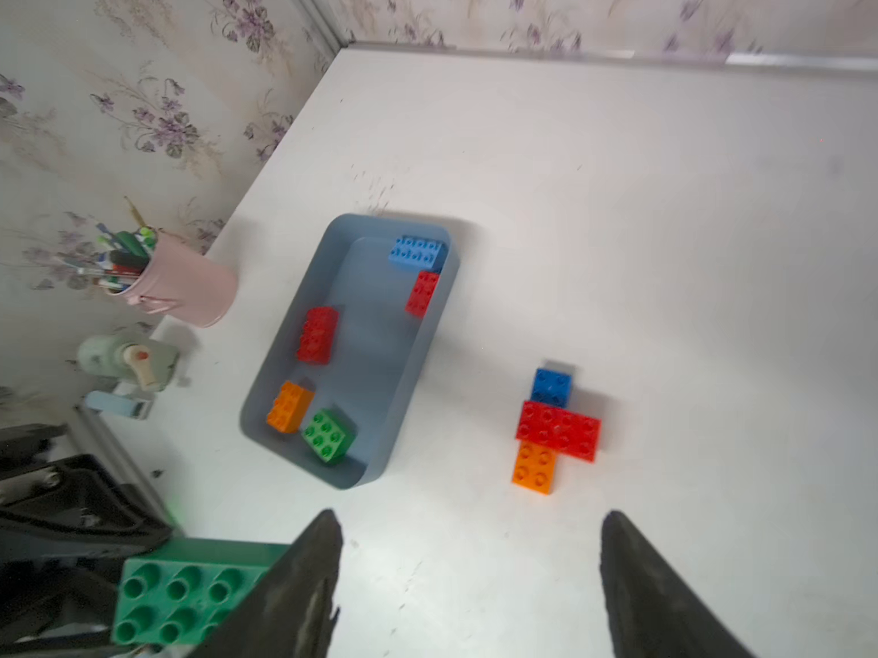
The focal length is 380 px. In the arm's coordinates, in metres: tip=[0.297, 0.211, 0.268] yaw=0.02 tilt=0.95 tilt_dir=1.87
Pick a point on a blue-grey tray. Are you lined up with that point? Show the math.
Blue-grey tray: pixel (369, 344)
Going straight down, the gripper lands at: (577, 513)
Offset right in the picture ~ -0.217 m
Offset up in the picture ~ 0.161 m
Picture right, in the arm's axes = (cos(yaw), sin(yaw)) = (cos(0.02), sin(0.02)) = (1.000, 0.020)
Picture up, in the arm's axes = (-sin(yaw), cos(yaw)) = (-0.020, 1.000)
Move = offset right * picture right + offset up * picture up = -0.217 * (1.000, 0.020) + 0.161 * (-0.020, 1.000) = (-0.220, 0.157) m
Goal = tip + move = (0.297, 0.211) + (-0.220, 0.157) = (0.077, 0.368) m
Distance to move = sqrt((-0.220)**2 + 0.157**2) = 0.270 m
Lined up (within 0.02 m)? 0.270 >= 0.02, so no
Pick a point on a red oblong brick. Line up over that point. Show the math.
Red oblong brick: pixel (558, 431)
Going straight down, the gripper lands at: (577, 513)
Offset right in the picture ~ -0.006 m
Offset up in the picture ~ 0.056 m
Picture right, in the arm's axes = (cos(yaw), sin(yaw)) = (cos(0.02), sin(0.02)) = (1.000, 0.020)
Picture up, in the arm's axes = (-sin(yaw), cos(yaw)) = (-0.020, 1.000)
Move = offset right * picture right + offset up * picture up = -0.006 * (1.000, 0.020) + 0.056 * (-0.020, 1.000) = (-0.007, 0.056) m
Goal = tip + move = (0.297, 0.211) + (-0.007, 0.056) = (0.290, 0.267) m
Distance to move = sqrt((-0.007)**2 + 0.056**2) = 0.056 m
Lined up before the move (within 0.02 m)? 0.056 >= 0.02, so no
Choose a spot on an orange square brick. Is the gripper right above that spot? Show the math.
Orange square brick: pixel (535, 467)
Going straight down, the gripper lands at: (577, 513)
Offset right in the picture ~ -0.028 m
Offset up in the picture ~ 0.032 m
Picture right, in the arm's axes = (cos(yaw), sin(yaw)) = (cos(0.02), sin(0.02)) = (1.000, 0.020)
Picture up, in the arm's axes = (-sin(yaw), cos(yaw)) = (-0.020, 1.000)
Move = offset right * picture right + offset up * picture up = -0.028 * (1.000, 0.020) + 0.032 * (-0.020, 1.000) = (-0.029, 0.031) m
Goal = tip + move = (0.297, 0.211) + (-0.029, 0.031) = (0.268, 0.242) m
Distance to move = sqrt((-0.029)**2 + 0.031**2) = 0.042 m
Lined up (within 0.02 m)? 0.042 >= 0.02, so no
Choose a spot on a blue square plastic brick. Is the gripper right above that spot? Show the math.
Blue square plastic brick: pixel (551, 386)
Going straight down, the gripper lands at: (577, 513)
Offset right in the picture ~ -0.009 m
Offset up in the picture ~ 0.093 m
Picture right, in the arm's axes = (cos(yaw), sin(yaw)) = (cos(0.02), sin(0.02)) = (1.000, 0.020)
Picture up, in the arm's axes = (-sin(yaw), cos(yaw)) = (-0.020, 1.000)
Move = offset right * picture right + offset up * picture up = -0.009 * (1.000, 0.020) + 0.093 * (-0.020, 1.000) = (-0.011, 0.093) m
Goal = tip + move = (0.297, 0.211) + (-0.011, 0.093) = (0.286, 0.304) m
Distance to move = sqrt((-0.011)**2 + 0.093**2) = 0.094 m
Lined up (within 0.02 m)? 0.094 >= 0.02, so no
